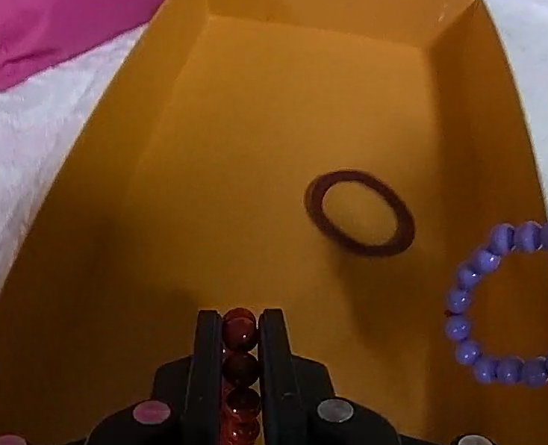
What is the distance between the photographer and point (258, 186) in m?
0.23

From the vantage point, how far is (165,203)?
22.4cm

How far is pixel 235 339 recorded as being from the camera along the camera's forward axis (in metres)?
0.11

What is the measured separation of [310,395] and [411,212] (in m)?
0.16

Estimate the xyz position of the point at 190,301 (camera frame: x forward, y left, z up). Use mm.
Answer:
(196, 36, -35)

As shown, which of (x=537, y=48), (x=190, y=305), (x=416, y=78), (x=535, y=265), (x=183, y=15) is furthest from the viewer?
(x=537, y=48)

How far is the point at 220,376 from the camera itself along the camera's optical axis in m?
0.09

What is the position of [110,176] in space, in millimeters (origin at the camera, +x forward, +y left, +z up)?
(206, 77, 21)

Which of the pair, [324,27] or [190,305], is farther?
[324,27]

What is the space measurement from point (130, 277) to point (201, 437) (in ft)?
0.45

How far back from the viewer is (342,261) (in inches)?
8.34

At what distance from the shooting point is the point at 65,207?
170 millimetres

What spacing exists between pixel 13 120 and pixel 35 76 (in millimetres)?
46

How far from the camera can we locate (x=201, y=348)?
0.324 ft

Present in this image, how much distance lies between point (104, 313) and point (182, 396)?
11.9cm

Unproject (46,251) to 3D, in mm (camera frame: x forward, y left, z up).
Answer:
(161, 87, -12)

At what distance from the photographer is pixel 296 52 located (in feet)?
0.98

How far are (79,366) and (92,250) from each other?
0.05 metres

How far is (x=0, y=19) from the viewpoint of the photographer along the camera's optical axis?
0.25m

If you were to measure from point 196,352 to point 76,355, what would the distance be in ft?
0.36

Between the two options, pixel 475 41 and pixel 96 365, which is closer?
pixel 96 365

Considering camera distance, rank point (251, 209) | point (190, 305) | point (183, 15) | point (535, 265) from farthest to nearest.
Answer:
point (183, 15) → point (251, 209) → point (190, 305) → point (535, 265)

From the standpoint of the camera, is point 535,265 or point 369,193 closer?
point 535,265
